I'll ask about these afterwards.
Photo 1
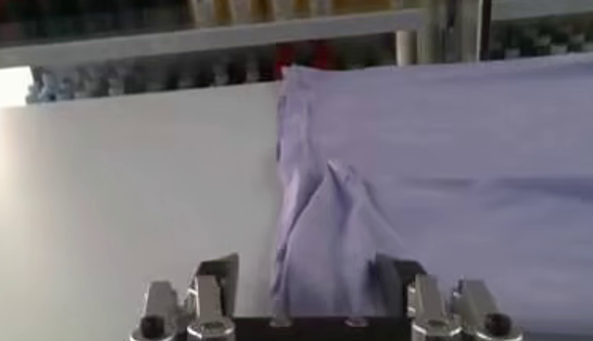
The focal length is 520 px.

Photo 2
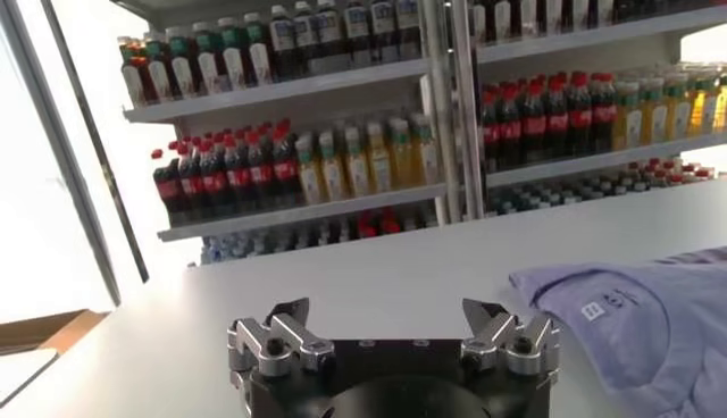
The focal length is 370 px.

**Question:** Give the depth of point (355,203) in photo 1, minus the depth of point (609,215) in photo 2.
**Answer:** -25.9 cm.

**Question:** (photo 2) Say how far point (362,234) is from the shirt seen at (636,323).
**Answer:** About 93.7 cm.

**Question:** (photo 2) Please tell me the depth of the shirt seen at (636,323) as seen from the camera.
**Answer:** About 28.4 cm.

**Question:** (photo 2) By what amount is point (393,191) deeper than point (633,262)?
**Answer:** About 70.0 cm.

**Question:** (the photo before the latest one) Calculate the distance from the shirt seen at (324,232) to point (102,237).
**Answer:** About 12.1 cm.

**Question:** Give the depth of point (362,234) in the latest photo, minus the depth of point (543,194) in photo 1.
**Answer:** 90.5 cm.

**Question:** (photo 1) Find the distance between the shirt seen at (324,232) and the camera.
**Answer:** About 26.5 cm.

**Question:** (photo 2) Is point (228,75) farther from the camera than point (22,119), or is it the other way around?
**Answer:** Point (22,119).

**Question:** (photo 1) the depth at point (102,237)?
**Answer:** About 28.3 cm.

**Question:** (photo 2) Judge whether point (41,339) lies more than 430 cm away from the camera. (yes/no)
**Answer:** No.

